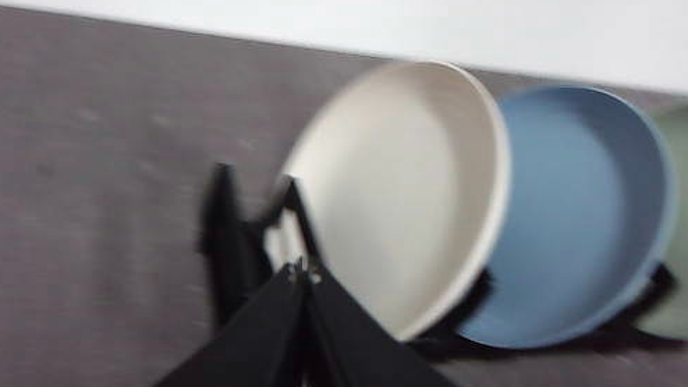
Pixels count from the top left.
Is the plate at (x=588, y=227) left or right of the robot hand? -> From what I can see, right.
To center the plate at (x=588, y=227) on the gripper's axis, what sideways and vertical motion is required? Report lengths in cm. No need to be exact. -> The gripper should go 20 cm right and 13 cm down.
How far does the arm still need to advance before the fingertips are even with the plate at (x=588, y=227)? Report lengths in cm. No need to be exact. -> 28 cm forward.
